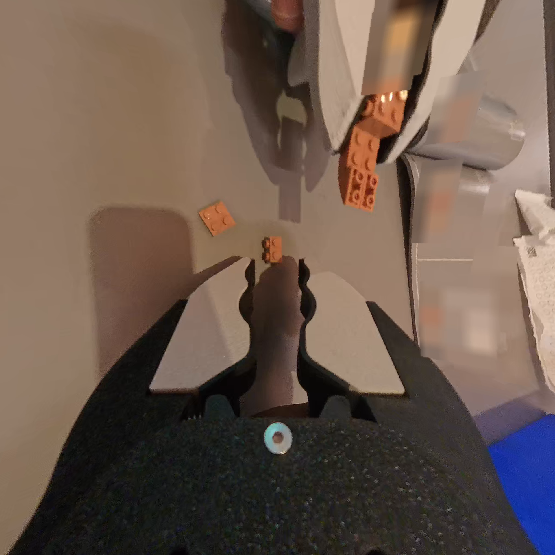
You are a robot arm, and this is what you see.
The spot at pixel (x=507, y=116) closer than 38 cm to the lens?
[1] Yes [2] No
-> [1]
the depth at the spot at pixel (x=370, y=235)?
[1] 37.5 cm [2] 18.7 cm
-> [2]
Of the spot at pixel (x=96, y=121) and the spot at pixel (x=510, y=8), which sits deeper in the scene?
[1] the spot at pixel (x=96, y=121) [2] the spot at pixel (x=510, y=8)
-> [2]
